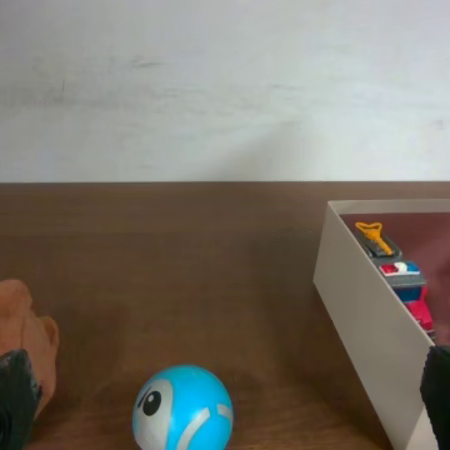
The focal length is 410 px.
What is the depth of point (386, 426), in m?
0.271
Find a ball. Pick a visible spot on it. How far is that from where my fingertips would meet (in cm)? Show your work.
Where the fingertips would meet: pixel (230, 369), depth ≈ 9.5 cm
Ball: pixel (184, 406), depth ≈ 21.9 cm
Ahead = object depth − fingertip depth = 21.9 − 9.5 = 12.4 cm
Right of the fingertips ≈ -2.6 cm
Down from the fingertips ≈ 6.4 cm
Total distance = √(ahead² + right² + down²) = √(12.4² + (-2.6)² + 6.4²) = 14.2 cm
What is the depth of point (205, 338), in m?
0.340
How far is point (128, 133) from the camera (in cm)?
57.1
